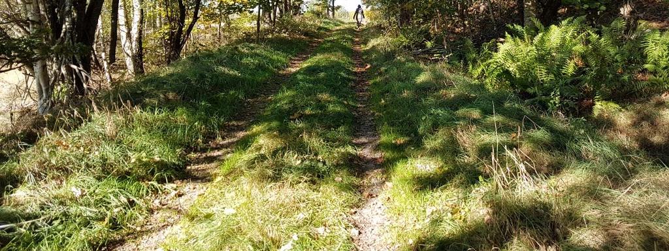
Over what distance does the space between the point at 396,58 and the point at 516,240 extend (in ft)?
25.6

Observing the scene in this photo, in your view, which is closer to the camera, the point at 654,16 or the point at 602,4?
the point at 602,4

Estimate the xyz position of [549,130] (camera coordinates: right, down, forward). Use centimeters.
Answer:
(273, 6, 467)

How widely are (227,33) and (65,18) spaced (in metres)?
9.72

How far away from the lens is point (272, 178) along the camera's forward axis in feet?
13.0

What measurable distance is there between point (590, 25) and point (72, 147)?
1088cm

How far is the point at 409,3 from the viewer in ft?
36.9

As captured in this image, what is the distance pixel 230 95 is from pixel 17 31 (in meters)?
4.02

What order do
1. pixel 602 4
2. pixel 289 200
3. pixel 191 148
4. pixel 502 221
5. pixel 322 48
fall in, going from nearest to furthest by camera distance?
pixel 502 221 < pixel 289 200 < pixel 191 148 < pixel 602 4 < pixel 322 48

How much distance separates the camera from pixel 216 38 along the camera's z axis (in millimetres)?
15352

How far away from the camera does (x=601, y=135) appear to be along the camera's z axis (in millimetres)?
4852

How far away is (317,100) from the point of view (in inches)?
261

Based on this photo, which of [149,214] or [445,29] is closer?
[149,214]

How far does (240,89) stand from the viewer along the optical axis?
7.41 m

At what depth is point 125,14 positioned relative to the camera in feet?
31.8

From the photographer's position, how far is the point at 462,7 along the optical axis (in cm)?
1223

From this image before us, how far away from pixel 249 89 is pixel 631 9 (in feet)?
33.5

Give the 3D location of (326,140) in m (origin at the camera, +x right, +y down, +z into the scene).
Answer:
(-0.10, 0.20, 5.02)

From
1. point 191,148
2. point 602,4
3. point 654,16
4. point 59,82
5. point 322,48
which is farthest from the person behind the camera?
point 322,48

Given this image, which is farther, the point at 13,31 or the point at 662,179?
the point at 13,31

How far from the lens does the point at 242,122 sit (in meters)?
6.05

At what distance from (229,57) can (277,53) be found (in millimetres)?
2131

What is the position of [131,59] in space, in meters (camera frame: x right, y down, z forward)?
(-5.53, -1.81, 10.04)
